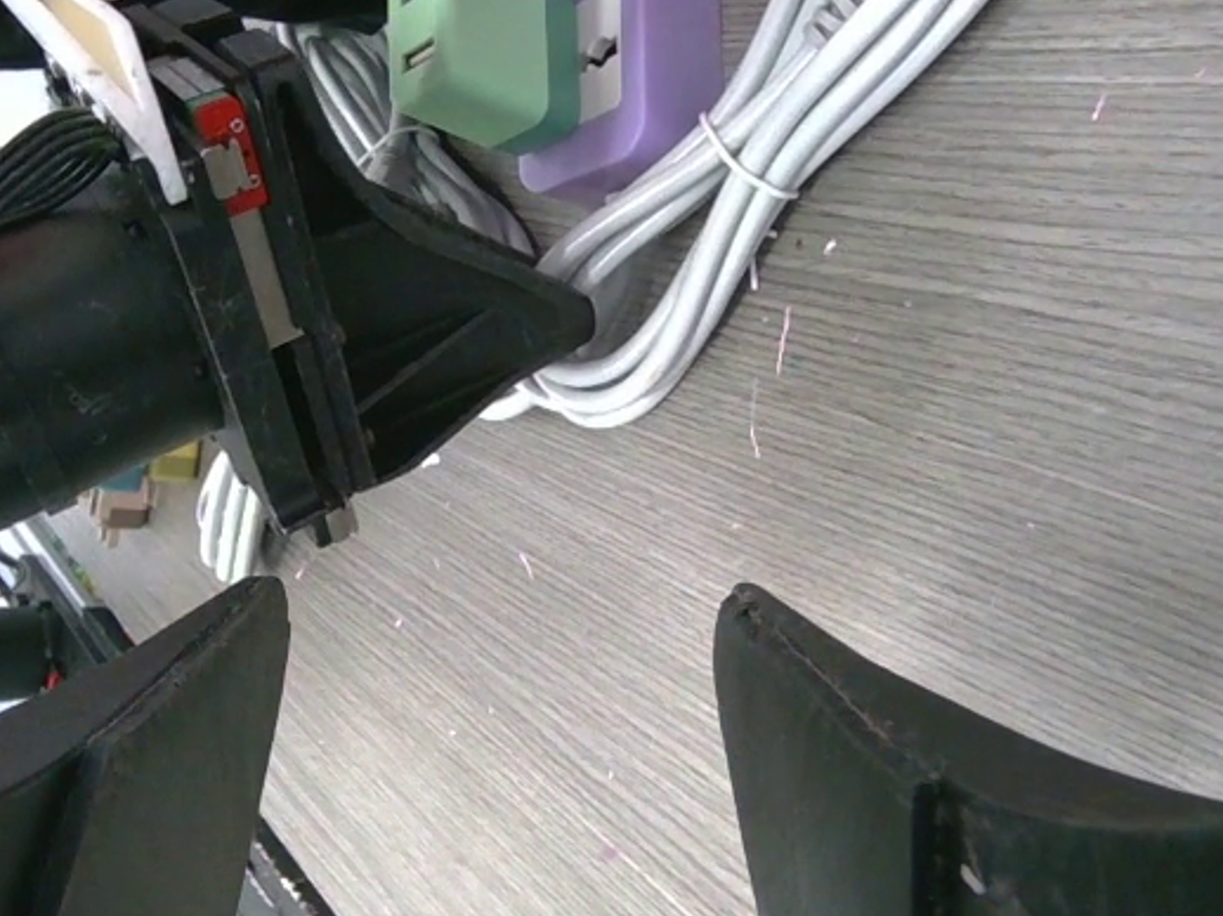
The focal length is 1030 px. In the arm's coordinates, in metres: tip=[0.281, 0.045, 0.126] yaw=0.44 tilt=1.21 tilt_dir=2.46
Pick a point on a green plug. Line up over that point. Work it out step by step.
Green plug: at (482, 41)
Going straight down, the gripper lands at: (897, 602)
Gap right in the picture ≈ -0.062 m
Gap up in the picture ≈ 0.133 m
Picture right, in the arm's axes = (cos(yaw), sin(yaw)) = (cos(0.44), sin(0.44)) = (0.905, 0.426)
Picture up, in the arm's axes = (-sin(yaw), cos(yaw)) = (-0.426, 0.905)
Move = gap right * picture right + gap up * picture up = -0.062 * (0.905, 0.426) + 0.133 * (-0.426, 0.905) = (-0.113, 0.094) m
New position = tip + move = (0.281, 0.045) + (-0.113, 0.094) = (0.168, 0.139) m
Length of the move = sqrt((-0.113)^2 + 0.094^2) = 0.147 m
Lined up to begin with (within 0.02 m)? 0.147 >= 0.02, so no
